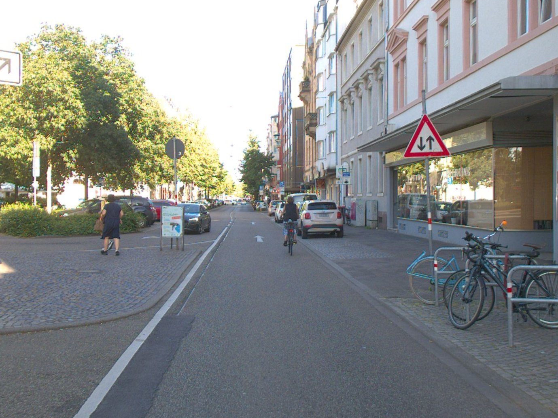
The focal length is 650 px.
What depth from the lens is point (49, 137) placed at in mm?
32475

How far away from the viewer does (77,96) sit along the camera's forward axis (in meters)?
30.6

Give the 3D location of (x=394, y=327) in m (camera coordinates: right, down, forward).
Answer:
(1.48, 1.44, 8.40)

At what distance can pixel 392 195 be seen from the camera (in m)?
30.9

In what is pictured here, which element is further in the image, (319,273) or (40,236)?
(40,236)

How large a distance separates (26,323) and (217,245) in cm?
1505

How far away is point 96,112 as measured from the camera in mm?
30372

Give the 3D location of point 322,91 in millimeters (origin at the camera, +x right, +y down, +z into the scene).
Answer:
(3692, -9557, 55724)

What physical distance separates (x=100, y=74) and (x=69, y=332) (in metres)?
26.8

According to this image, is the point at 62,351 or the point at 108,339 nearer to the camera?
the point at 62,351

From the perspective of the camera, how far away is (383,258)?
18.0 metres

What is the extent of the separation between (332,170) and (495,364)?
133 ft

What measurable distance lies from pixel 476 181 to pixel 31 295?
1374 cm

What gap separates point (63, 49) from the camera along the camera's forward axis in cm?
3139

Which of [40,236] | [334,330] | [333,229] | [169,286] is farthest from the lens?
[333,229]

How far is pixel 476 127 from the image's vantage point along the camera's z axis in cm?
1872

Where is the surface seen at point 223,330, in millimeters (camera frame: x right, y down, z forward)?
(-684, 1412, 8021)

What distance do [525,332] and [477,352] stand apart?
3.91ft

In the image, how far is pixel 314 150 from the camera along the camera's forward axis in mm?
65390

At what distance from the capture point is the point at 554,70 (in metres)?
14.4

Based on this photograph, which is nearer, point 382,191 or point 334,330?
point 334,330

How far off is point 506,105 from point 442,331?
908 centimetres

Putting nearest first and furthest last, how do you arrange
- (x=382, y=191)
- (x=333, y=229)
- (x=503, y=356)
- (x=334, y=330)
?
(x=503, y=356) < (x=334, y=330) < (x=333, y=229) < (x=382, y=191)
